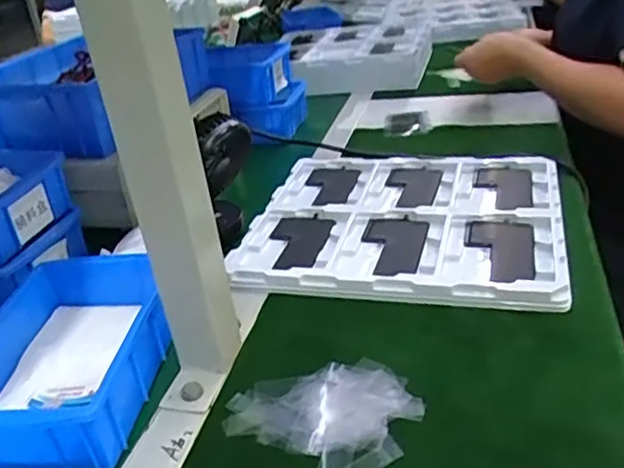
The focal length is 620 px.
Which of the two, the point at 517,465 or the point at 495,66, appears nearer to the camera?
the point at 517,465

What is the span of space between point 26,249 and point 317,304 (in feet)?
0.95

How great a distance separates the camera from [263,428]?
17.28 inches

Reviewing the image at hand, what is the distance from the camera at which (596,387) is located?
1.410ft

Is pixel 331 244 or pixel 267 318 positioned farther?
pixel 331 244

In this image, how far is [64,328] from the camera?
0.55 metres

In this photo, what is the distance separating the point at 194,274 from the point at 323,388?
129 millimetres

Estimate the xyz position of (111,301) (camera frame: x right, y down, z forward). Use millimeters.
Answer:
(-185, 62, 569)

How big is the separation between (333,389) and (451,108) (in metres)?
0.63

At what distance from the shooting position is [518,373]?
0.46 m

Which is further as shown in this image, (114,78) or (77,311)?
(77,311)

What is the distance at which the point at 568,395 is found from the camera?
0.43 m

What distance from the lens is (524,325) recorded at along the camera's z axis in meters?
0.50

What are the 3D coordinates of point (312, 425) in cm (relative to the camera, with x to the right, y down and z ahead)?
(0.0, 13.5, 43.5)

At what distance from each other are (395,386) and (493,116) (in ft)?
1.77

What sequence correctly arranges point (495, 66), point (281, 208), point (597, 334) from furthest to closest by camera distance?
point (495, 66) → point (281, 208) → point (597, 334)

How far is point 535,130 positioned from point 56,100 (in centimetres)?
63.0

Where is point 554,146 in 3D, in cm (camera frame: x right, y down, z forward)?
(36.4, -13.1, 92.8)

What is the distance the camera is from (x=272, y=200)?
0.72 metres

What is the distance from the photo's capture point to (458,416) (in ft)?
1.40

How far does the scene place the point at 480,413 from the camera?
42.3cm

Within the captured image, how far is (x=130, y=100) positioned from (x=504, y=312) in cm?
34.2

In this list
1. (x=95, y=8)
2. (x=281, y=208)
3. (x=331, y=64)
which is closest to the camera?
(x=95, y=8)
